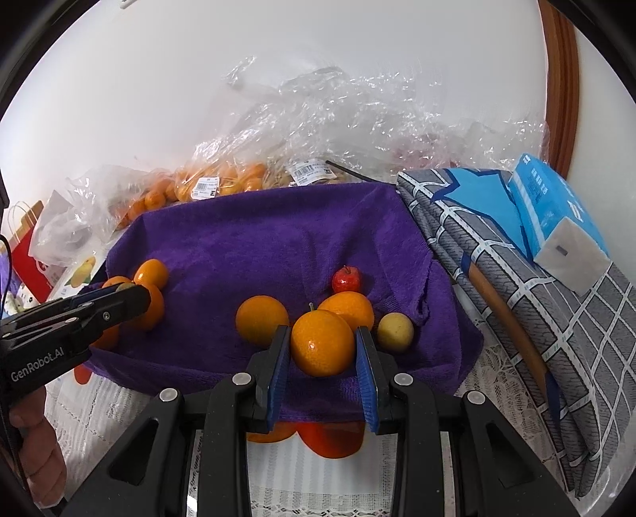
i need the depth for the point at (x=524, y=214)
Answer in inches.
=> 7.3
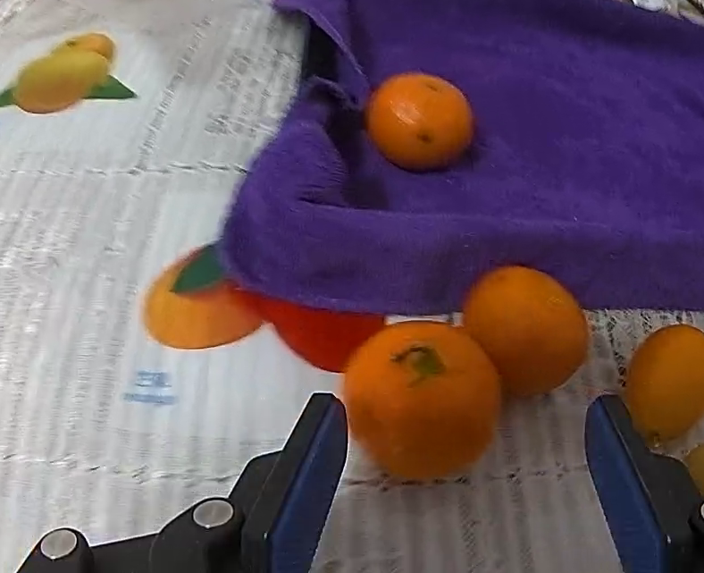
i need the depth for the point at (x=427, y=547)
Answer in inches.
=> 5.4
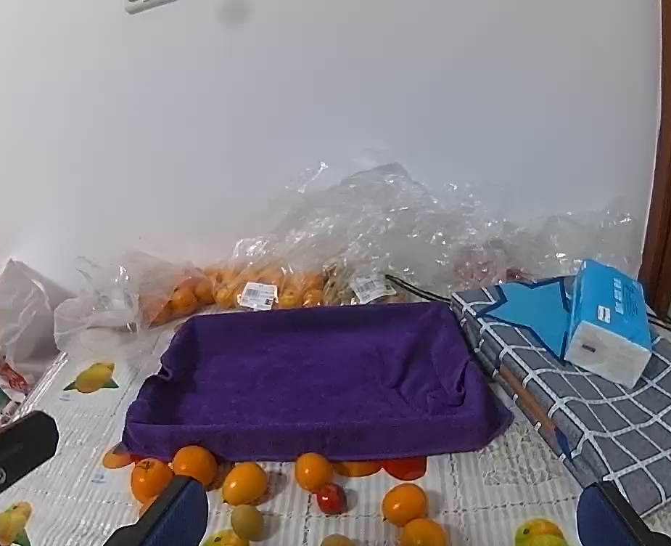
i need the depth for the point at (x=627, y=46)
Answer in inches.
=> 20.7
